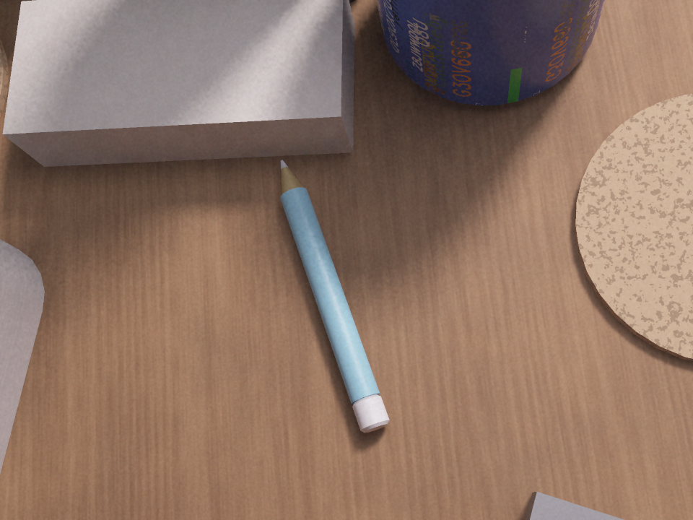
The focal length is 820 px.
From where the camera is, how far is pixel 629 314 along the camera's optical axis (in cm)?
26.6

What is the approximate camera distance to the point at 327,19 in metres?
0.283

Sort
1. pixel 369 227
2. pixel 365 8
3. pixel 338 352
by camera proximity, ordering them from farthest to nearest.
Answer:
pixel 365 8 → pixel 369 227 → pixel 338 352

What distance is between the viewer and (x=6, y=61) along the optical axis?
33.2 centimetres

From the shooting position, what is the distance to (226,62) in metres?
0.284

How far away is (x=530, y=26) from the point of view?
0.245 m

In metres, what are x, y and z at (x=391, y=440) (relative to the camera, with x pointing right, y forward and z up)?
(0.015, 0.270, -0.059)

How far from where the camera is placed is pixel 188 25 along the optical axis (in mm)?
290

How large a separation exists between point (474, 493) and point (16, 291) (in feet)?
0.550

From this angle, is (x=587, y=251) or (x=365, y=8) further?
(x=365, y=8)

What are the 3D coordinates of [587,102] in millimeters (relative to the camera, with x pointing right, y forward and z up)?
(85, 292, 56)

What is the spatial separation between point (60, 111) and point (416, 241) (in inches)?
5.22

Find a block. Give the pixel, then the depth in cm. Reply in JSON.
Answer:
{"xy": [180, 80], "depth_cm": 28.4}

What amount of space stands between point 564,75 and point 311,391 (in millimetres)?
141

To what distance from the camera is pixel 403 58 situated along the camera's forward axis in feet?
0.948

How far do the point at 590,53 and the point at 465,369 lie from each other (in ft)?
0.406

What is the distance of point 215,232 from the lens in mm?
299

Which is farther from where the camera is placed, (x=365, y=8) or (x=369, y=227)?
(x=365, y=8)
